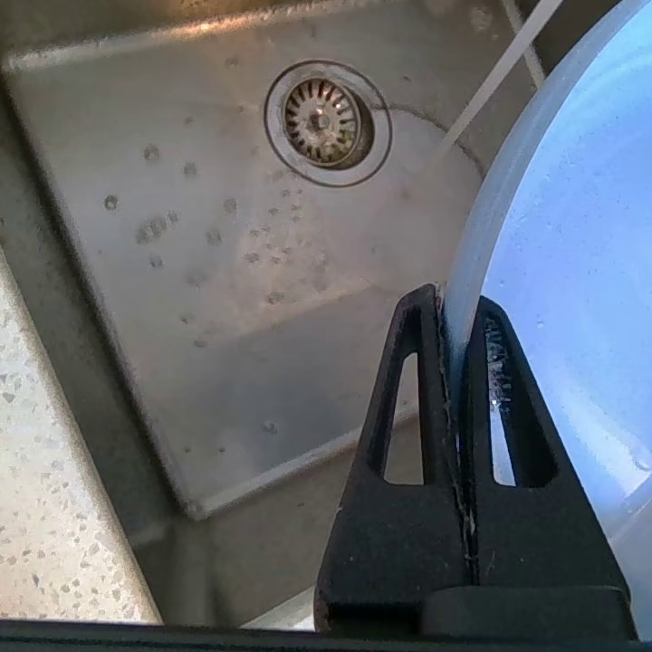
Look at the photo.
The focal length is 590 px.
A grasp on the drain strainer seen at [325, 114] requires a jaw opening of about 11.7 cm.
